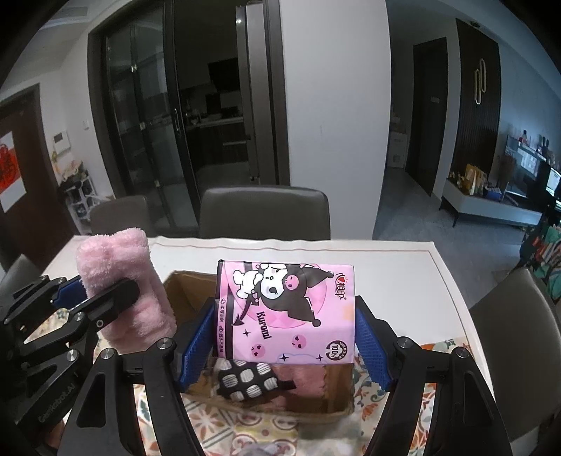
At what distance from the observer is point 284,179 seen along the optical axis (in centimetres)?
131.4

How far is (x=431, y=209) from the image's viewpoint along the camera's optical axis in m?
2.00

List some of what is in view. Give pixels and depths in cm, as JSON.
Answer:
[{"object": "towel roll", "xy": [118, 260], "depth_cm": 10.3}, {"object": "pink Kuromi tissue pack", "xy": [288, 312], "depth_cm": 10.2}]

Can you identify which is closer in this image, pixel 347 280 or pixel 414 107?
pixel 347 280

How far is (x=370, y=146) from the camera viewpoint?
1.10 metres

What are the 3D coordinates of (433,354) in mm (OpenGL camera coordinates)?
(63, -48, -66)

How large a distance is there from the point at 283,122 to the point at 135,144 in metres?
1.22

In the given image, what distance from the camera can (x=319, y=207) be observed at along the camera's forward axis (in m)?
0.53

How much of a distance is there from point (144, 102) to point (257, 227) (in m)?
1.46

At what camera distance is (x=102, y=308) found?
0.09 meters

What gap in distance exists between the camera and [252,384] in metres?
0.23

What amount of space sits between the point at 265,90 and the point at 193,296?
49.15 inches

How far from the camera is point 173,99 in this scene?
1072 millimetres

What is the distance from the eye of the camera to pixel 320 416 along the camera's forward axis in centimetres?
13.0

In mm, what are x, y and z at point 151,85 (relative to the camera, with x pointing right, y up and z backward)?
(-940, 1110, -1013)

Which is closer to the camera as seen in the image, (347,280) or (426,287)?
(347,280)

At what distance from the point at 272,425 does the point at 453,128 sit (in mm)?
2636

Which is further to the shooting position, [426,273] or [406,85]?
[406,85]
